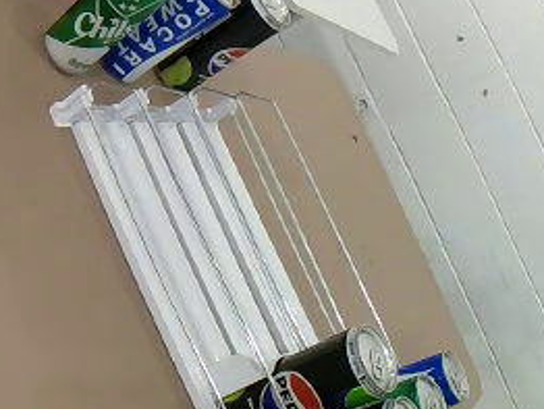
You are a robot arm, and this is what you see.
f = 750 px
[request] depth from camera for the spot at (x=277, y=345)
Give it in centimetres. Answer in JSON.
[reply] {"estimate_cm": 70.1}
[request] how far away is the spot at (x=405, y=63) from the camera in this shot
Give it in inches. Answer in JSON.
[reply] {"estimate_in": 85.3}
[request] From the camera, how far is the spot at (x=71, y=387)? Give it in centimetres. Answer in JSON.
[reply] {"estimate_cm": 48.7}
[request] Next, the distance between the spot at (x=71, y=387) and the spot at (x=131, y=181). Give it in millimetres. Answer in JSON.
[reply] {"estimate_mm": 204}
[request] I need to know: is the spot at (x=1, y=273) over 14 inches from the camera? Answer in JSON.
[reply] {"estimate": true}
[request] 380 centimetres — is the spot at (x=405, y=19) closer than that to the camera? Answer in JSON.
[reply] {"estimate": true}
